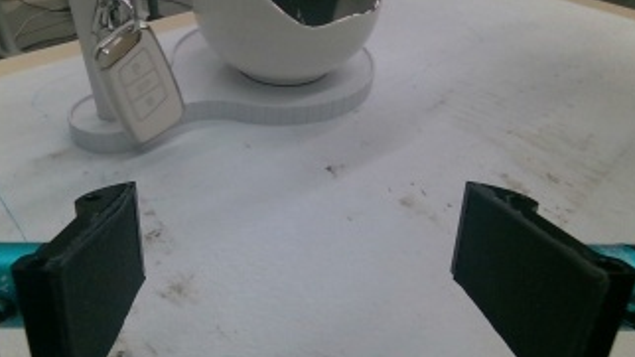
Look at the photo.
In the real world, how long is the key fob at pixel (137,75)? 0.065 m
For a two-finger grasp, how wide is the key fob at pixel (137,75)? 0.039 m
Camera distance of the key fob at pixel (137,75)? 0.247 m
